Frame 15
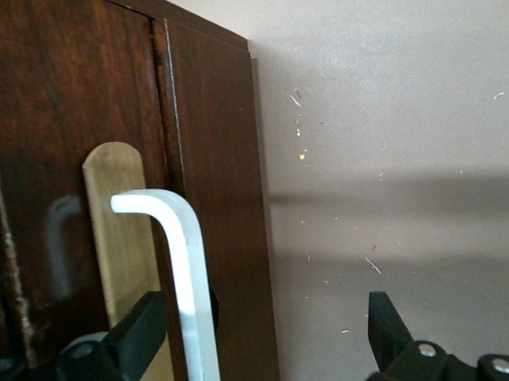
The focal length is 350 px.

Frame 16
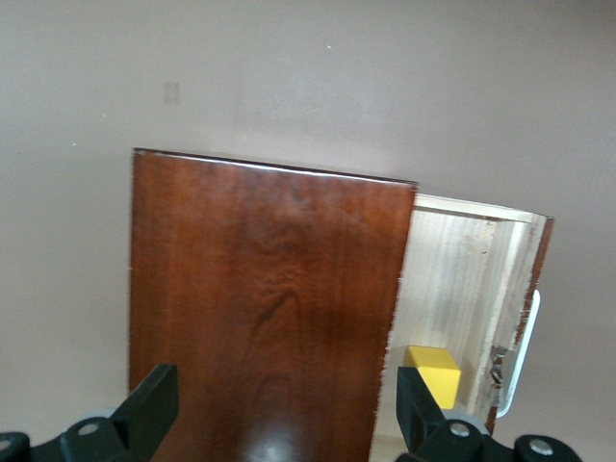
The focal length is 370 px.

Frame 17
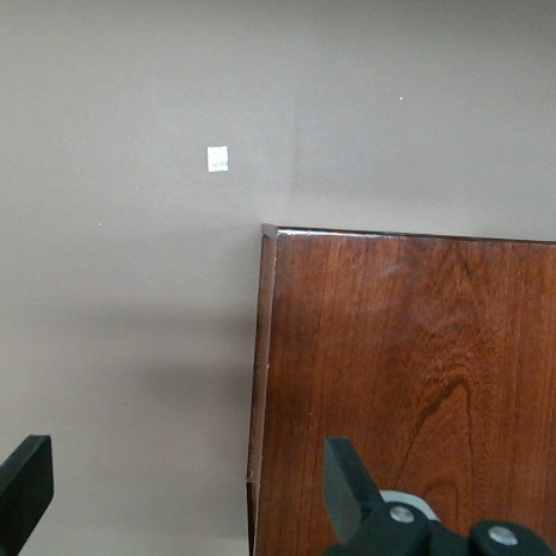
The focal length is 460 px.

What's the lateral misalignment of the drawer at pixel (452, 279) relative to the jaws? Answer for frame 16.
Right 0.174 m.
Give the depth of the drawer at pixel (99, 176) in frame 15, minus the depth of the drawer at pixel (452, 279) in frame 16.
-0.298 m.
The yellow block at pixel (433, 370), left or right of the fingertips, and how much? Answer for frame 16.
Right 0.142 m.
